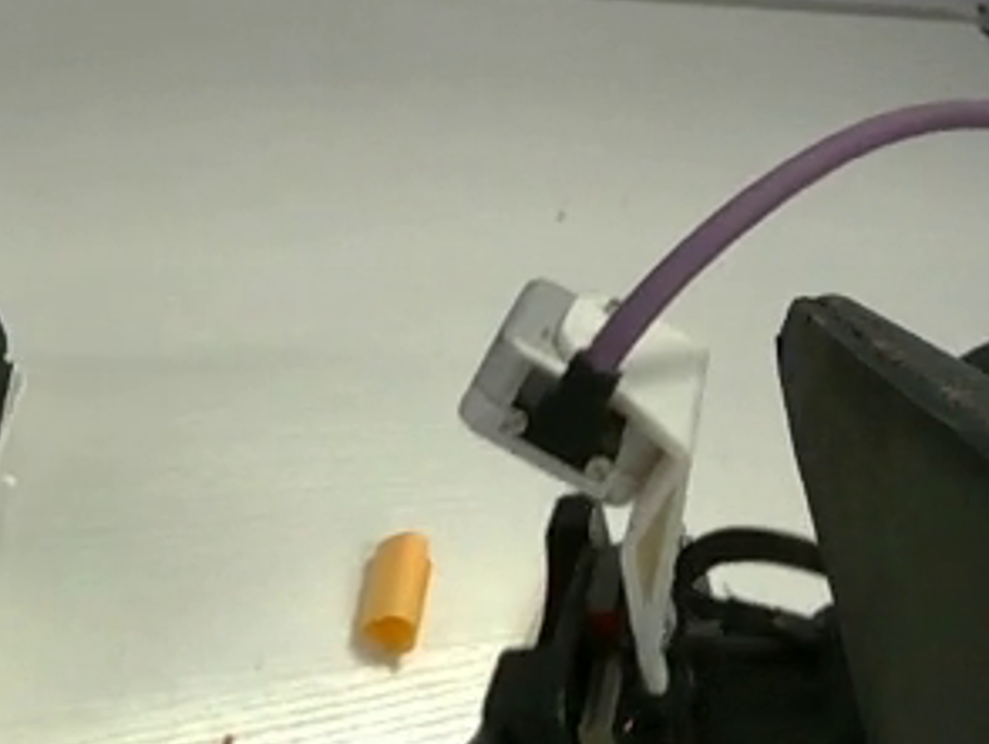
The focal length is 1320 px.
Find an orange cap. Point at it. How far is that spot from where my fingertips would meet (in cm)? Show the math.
Where the fingertips would meet: pixel (388, 321), depth ~ 14.9 cm
Orange cap: pixel (398, 580), depth ~ 49.8 cm
Ahead = object depth - fingertip depth = 49.8 - 14.9 = 34.9 cm
Right of the fingertips ~ -1.0 cm
Down from the fingertips ~ 13.6 cm
Distance = sqrt(ahead**2 + right**2 + down**2) = sqrt(34.9**2 + (-1.0)**2 + 13.6**2) = 37.5 cm
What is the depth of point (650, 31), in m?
0.851
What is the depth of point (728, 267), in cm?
71.1
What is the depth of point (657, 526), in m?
0.266
